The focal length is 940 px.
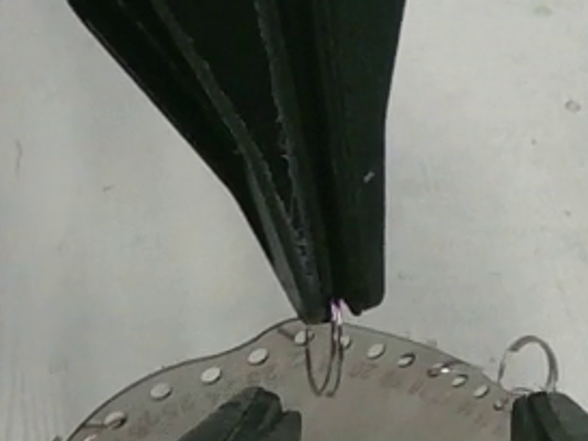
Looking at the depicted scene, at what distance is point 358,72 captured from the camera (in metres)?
0.140

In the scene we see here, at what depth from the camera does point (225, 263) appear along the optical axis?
351 mm

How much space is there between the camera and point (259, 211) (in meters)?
0.165

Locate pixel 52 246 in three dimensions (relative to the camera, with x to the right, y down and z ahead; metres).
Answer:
(-0.085, 0.010, 0.352)

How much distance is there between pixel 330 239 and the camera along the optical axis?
158 mm

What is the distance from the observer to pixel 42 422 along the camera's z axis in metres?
0.314

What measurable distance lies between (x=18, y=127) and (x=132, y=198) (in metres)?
0.056

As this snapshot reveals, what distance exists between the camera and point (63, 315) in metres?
0.336

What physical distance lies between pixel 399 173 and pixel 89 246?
4.83 inches

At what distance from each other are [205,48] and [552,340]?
244mm

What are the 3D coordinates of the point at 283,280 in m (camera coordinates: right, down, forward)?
(-0.001, 0.011, 0.166)

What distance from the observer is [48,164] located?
1.223 ft

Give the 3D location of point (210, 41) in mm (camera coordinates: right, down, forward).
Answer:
(-11, -24, 132)

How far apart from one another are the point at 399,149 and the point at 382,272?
0.740ft

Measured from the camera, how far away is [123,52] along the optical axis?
0.176m

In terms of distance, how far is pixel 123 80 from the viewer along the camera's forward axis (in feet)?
1.301

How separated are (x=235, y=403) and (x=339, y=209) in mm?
36
